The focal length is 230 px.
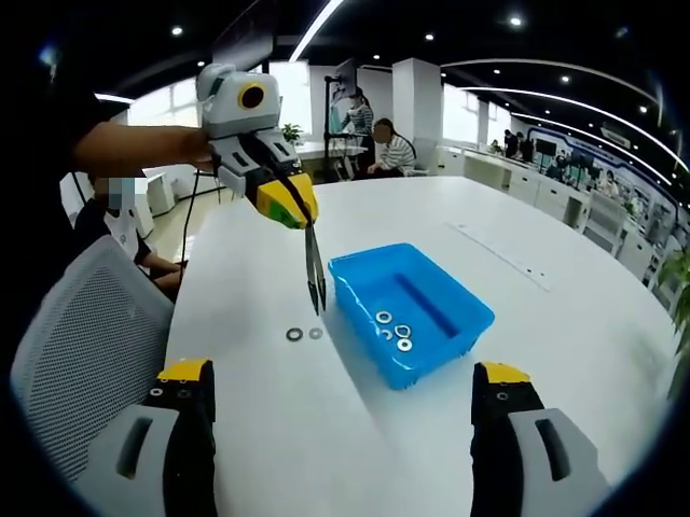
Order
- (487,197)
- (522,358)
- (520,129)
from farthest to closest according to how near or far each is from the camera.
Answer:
(520,129), (487,197), (522,358)

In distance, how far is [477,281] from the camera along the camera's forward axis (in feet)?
1.045

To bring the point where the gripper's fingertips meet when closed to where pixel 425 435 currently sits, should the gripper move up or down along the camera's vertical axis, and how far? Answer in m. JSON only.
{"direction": "down", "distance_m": 0.084}

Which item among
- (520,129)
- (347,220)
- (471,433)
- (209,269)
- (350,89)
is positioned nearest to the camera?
(471,433)

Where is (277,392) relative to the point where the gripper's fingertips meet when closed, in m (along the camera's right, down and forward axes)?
(-0.069, 0.060, 0.057)

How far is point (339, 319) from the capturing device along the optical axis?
265 mm

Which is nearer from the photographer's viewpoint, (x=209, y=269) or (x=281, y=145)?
(x=281, y=145)

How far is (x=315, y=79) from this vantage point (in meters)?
3.174

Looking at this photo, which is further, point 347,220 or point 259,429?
point 347,220

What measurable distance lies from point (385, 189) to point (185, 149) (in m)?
0.653

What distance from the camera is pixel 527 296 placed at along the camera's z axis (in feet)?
0.913

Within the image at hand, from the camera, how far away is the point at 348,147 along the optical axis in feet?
6.839

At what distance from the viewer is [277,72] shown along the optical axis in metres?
2.895

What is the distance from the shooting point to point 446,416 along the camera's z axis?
156 mm

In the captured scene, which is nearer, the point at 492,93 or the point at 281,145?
the point at 281,145

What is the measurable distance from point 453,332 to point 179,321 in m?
0.354

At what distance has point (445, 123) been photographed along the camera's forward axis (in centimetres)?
393.7

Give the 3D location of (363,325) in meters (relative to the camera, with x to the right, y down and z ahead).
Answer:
(0.017, 0.061, 0.215)

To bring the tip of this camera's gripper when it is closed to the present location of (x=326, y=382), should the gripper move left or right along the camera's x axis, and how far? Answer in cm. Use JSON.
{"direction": "left", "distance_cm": 2.3}

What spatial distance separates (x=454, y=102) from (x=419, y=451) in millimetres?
5732

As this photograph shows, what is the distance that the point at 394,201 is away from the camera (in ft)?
2.057

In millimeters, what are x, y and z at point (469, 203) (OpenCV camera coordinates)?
(408, -199, 658)

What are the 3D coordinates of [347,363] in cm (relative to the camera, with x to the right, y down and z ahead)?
(0.1, 10.1, 21.3)

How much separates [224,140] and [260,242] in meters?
0.275

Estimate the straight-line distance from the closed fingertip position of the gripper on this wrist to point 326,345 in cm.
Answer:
11.4

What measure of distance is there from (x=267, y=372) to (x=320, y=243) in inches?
10.42

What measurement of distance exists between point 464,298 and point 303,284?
0.701 ft
